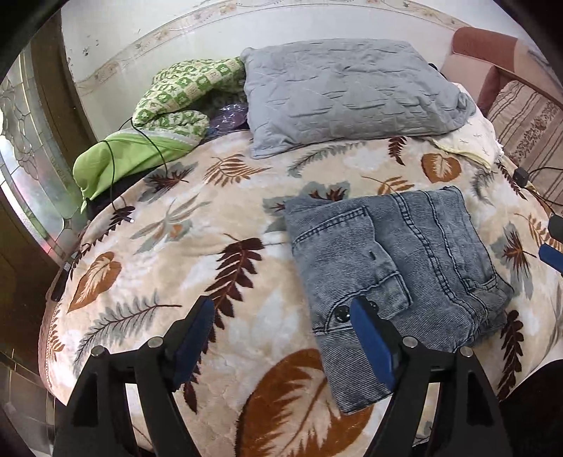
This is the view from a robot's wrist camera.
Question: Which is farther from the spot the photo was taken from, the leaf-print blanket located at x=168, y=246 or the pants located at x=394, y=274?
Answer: the leaf-print blanket

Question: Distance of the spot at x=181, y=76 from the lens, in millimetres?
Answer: 451 millimetres

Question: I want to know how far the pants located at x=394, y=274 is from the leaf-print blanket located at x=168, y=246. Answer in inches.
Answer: 11.9 inches

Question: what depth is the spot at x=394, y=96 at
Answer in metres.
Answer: 0.379 metres

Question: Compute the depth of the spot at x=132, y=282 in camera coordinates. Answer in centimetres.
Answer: 27.3 centimetres

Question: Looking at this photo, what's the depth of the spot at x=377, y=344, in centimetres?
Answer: 7.5 centimetres

